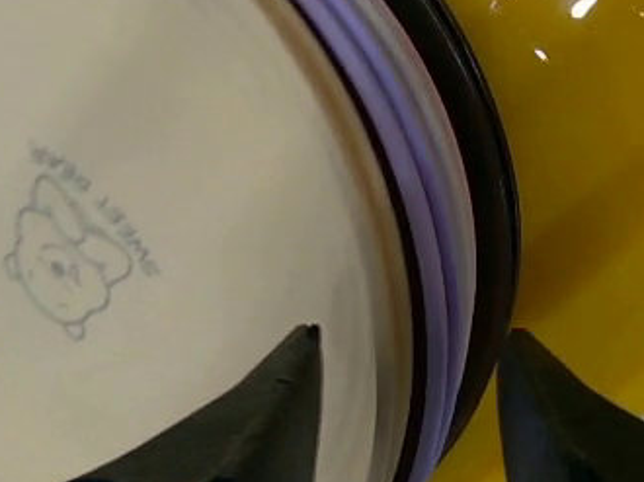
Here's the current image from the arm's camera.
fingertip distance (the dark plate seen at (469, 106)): 0.062 m.
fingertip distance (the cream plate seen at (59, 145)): 0.094 m.
